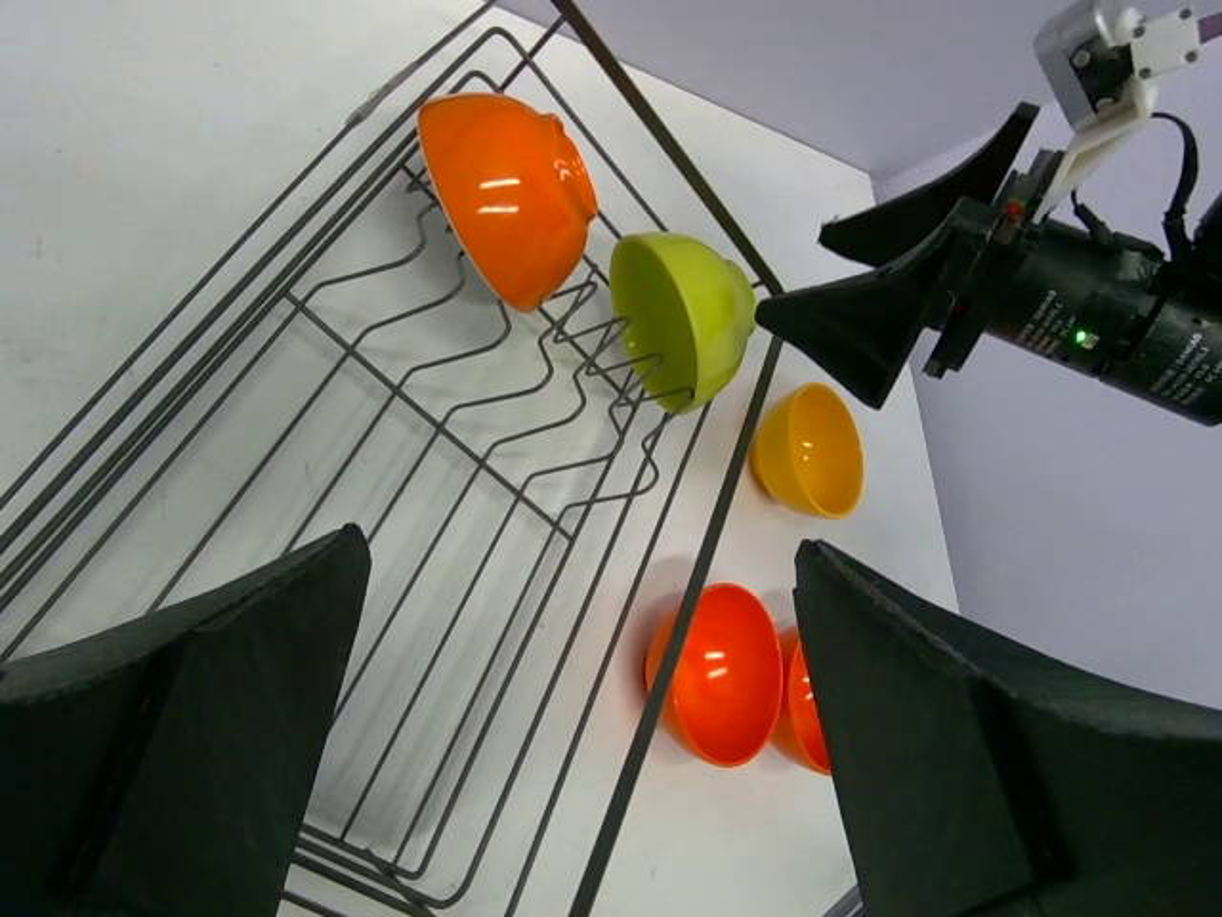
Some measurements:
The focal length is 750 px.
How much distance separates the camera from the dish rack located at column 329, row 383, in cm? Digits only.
38.0

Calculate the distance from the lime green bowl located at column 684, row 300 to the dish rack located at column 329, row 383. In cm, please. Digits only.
19.1

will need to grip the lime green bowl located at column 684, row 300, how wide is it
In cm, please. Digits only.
8.4

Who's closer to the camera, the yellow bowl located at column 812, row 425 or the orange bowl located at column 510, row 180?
orange bowl

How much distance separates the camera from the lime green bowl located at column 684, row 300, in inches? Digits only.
15.9

